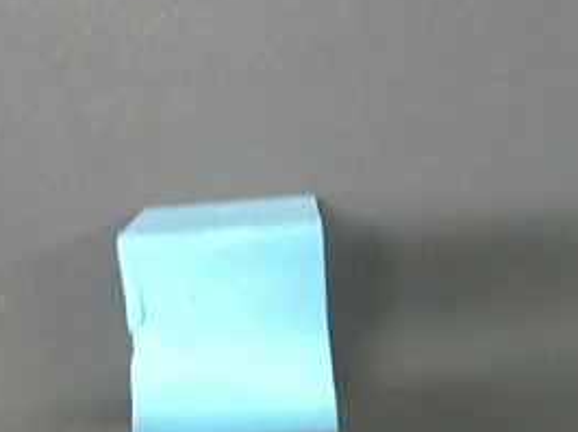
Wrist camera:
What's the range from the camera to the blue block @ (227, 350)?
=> 8.9 inches.
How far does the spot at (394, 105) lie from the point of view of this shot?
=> 11.2 inches.
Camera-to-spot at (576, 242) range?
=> 11.5 inches.
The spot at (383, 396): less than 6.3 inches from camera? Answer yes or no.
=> No.
